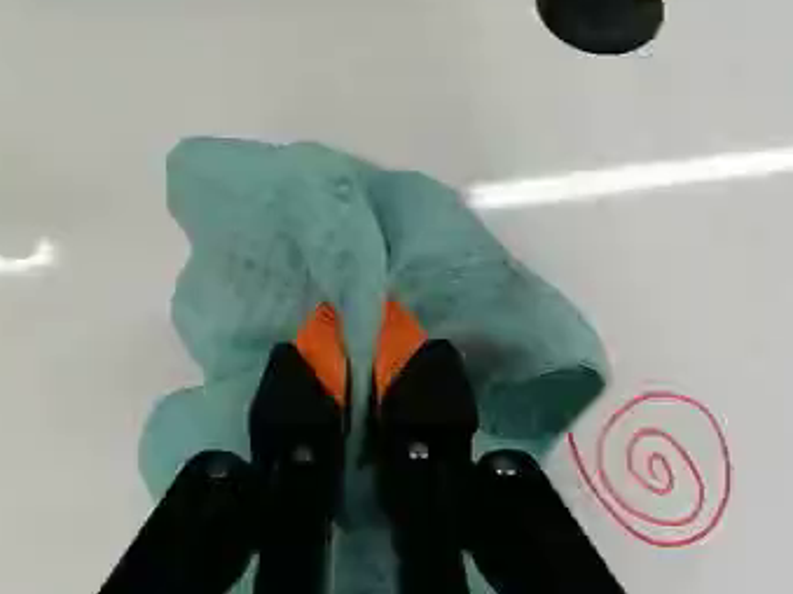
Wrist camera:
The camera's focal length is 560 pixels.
Give me the depth of the towel at column 349, row 232. Give it in cm. Return JSON. -> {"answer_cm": 16.8}
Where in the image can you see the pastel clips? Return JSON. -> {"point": null}
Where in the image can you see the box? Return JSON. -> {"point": null}
Where in the image can you see the spiral? Return JSON. -> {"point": [658, 461]}
